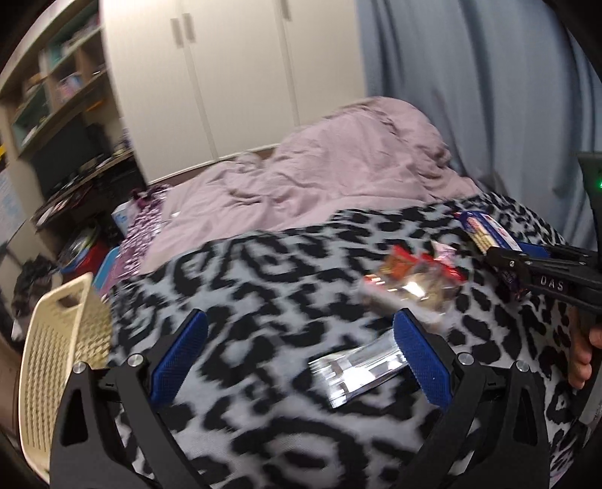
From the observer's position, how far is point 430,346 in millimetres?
74

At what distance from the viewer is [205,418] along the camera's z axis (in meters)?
0.134

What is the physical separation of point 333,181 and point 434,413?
671 mm

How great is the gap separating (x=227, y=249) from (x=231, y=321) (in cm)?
10.3

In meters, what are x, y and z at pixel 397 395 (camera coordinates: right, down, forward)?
(0.073, 0.110, 0.134)

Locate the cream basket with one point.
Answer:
(53, 357)

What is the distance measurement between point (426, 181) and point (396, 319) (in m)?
0.763

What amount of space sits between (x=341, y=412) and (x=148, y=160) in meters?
1.372

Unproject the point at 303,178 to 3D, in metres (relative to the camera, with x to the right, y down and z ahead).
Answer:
(0.013, -0.216, 0.714)

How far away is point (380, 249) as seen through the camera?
0.814 feet

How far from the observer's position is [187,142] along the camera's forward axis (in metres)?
1.020

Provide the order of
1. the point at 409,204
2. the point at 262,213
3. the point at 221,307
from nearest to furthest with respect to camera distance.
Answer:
the point at 221,307 < the point at 409,204 < the point at 262,213

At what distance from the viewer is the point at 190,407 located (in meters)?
0.141

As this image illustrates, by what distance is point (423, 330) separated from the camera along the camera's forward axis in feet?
0.280

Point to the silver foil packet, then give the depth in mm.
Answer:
[358, 372], 145 mm

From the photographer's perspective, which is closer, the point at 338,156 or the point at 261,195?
the point at 261,195

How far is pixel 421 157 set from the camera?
699 mm

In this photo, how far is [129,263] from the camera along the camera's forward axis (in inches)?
28.71

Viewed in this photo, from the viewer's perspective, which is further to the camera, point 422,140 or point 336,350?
point 422,140
